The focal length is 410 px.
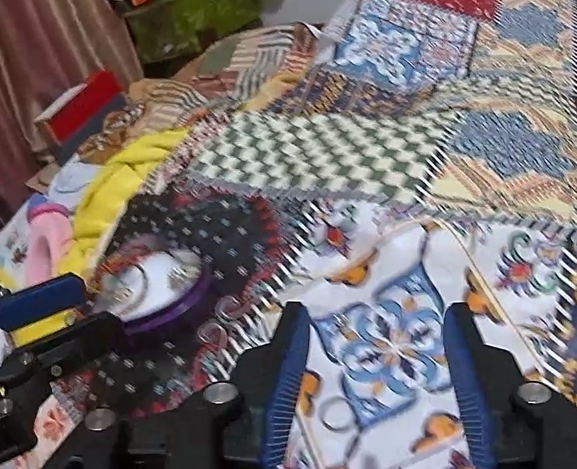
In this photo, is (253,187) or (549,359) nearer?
(549,359)

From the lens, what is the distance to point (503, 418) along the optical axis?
0.220 feet

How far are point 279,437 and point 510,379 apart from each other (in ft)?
0.169

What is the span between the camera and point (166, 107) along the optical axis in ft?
2.991

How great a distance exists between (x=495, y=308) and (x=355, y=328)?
94 mm

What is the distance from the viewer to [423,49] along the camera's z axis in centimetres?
58.4

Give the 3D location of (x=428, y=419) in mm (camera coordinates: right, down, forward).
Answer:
(77, 110, 214)

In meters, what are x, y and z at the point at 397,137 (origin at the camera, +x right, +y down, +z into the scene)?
(0.096, -0.088, 0.354)

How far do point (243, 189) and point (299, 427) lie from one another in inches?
8.99

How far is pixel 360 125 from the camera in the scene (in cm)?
39.7

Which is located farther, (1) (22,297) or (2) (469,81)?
(2) (469,81)

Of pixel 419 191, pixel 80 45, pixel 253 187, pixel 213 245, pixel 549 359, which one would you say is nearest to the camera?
pixel 549 359

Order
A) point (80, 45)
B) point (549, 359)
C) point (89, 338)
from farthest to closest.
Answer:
point (80, 45) → point (549, 359) → point (89, 338)

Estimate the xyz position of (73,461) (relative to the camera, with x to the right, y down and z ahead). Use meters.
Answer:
(-0.045, 0.044, 0.064)

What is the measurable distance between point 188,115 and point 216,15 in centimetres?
87.8

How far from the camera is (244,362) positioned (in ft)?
0.313

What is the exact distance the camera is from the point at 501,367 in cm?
8.1

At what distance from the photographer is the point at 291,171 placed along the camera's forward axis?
372mm

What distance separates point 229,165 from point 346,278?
189mm

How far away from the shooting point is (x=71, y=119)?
109.0 cm

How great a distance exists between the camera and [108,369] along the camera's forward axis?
29.2cm

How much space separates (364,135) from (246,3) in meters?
1.580

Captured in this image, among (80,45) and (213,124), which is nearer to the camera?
(213,124)
